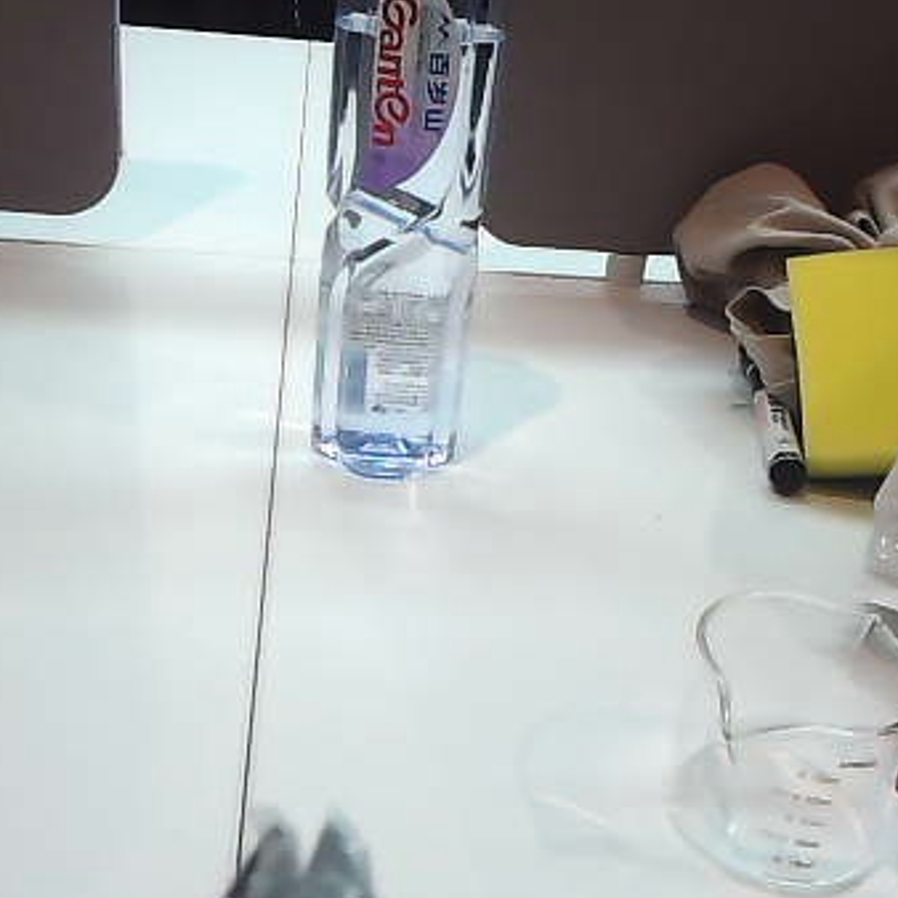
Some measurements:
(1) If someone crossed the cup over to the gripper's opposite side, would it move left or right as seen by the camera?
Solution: left
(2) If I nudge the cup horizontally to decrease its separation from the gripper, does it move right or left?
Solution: left
